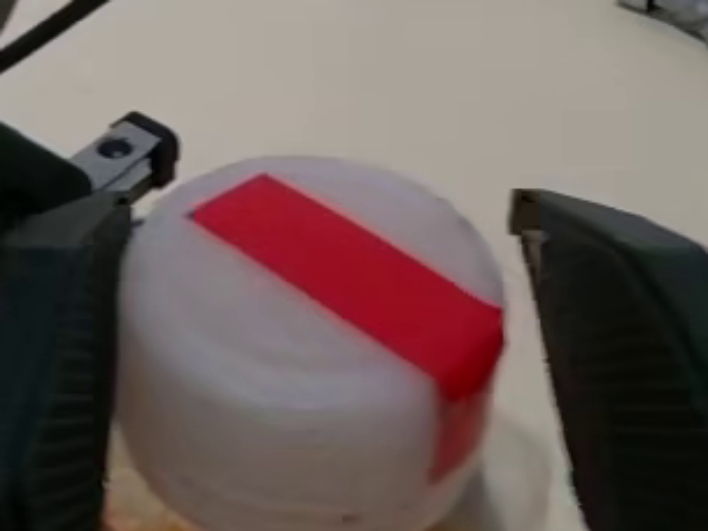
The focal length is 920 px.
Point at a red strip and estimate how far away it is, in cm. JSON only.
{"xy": [445, 331], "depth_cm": 9.2}
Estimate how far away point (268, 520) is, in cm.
9.2
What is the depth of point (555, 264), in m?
0.09
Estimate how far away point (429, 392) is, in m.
0.09
